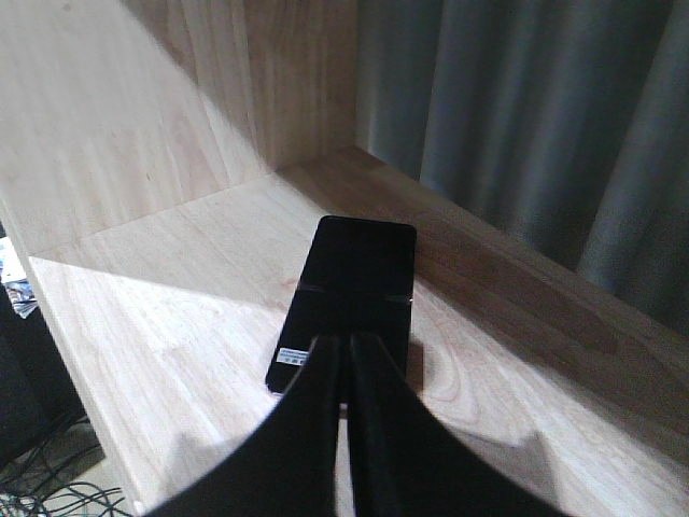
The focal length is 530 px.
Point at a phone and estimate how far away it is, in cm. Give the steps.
Location: (355, 288)
Edge pixels: (292, 303), (410, 314)
Size in pixels = √((410 − 292)² + (314 − 303)²) = 119 px
Actual size ≈ 7.5 cm
Distance = focal length × actual size ÷ size in pixels = 530 × 7.5 ÷ 119 = 33.4 cm
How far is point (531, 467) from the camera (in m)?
0.256
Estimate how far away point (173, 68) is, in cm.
37.6
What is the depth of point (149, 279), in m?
0.365
